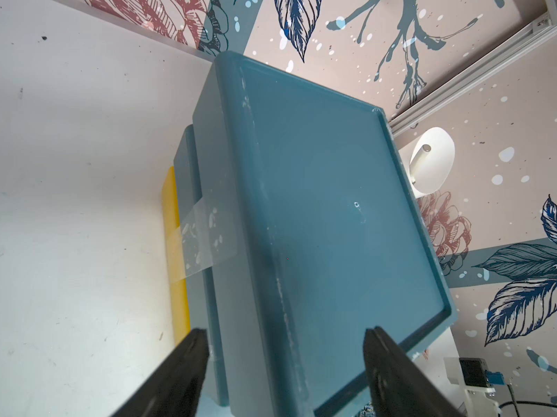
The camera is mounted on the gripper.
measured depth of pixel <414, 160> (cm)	47.6
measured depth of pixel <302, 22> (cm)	46.5
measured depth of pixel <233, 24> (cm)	44.1
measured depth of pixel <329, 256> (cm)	14.5
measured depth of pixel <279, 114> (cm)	16.0
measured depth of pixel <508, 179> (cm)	56.9
